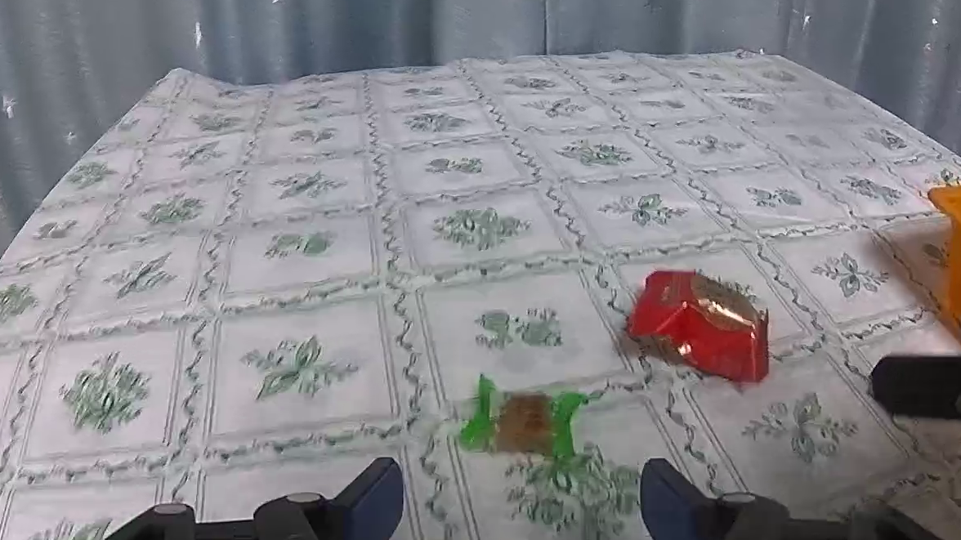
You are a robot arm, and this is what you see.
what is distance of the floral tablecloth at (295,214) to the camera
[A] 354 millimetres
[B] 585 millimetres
A
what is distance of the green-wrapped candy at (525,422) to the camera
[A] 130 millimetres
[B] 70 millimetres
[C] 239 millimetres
C
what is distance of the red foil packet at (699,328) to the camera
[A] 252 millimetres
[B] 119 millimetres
A
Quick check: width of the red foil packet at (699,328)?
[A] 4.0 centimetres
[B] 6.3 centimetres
A
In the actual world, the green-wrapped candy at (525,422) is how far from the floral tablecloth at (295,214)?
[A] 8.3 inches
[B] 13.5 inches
A
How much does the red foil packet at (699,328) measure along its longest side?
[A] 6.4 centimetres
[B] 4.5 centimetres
A
